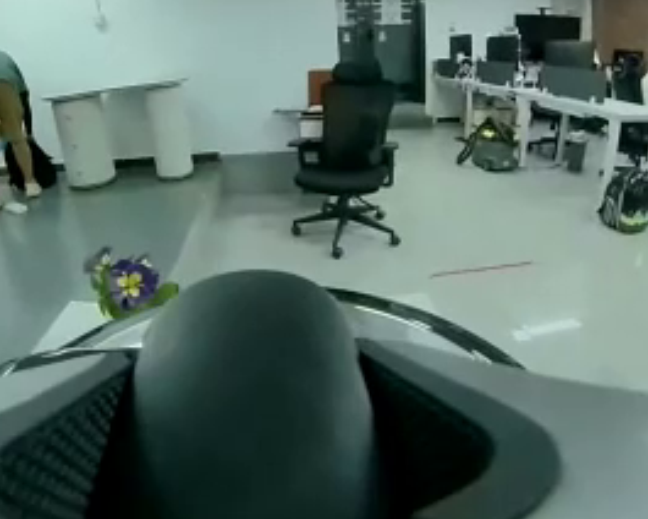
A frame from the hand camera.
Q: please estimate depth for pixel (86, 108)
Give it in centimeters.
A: 214.6 cm
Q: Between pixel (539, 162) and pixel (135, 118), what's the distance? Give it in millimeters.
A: 4032 mm
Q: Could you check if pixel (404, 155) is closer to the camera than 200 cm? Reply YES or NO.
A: NO
